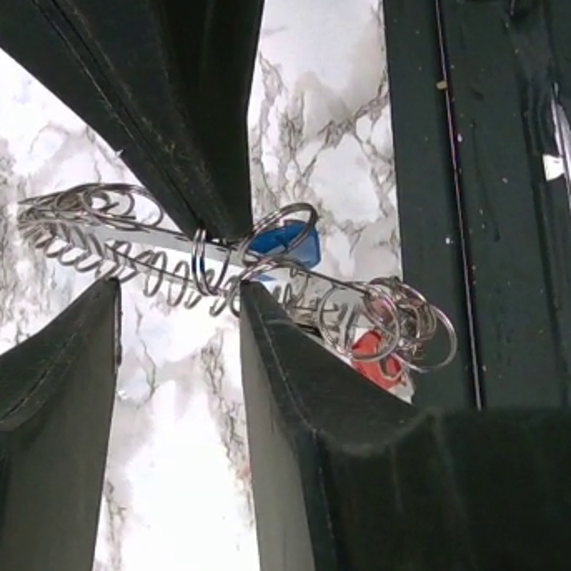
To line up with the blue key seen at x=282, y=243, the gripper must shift right.
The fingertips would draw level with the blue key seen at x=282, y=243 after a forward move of 2.1 cm.
